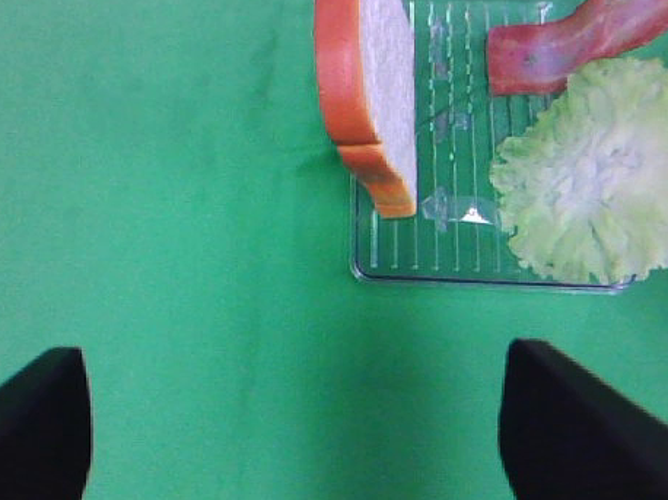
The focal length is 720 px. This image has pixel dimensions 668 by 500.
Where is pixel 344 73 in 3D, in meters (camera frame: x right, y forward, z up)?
(0.004, 0.277, 0.069)

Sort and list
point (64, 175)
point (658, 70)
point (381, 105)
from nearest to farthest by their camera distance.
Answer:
point (381, 105)
point (658, 70)
point (64, 175)

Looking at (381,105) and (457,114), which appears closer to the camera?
(381,105)

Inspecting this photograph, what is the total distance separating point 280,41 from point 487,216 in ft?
0.509

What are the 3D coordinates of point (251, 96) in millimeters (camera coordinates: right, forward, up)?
(-47, 404, 87)

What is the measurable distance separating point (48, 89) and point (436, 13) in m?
0.229

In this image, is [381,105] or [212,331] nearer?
[381,105]

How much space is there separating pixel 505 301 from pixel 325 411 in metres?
0.112

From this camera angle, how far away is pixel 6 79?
392mm

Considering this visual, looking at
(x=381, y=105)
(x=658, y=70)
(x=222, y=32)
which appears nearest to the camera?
(x=381, y=105)

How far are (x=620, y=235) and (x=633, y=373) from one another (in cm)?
8.6

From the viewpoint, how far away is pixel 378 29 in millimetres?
308

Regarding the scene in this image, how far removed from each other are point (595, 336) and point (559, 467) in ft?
1.022

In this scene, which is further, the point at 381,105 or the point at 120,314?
the point at 120,314

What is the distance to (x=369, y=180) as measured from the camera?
0.337 m

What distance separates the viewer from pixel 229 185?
39.2cm

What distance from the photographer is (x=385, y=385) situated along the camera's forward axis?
380 millimetres

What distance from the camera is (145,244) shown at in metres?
0.382

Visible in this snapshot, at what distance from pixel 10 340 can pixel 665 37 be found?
40.7 cm

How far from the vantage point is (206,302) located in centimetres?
37.9

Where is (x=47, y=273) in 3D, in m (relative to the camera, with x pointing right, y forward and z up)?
(-0.151, 0.374, -0.012)

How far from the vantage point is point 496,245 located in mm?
398

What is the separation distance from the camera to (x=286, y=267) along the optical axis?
0.386m
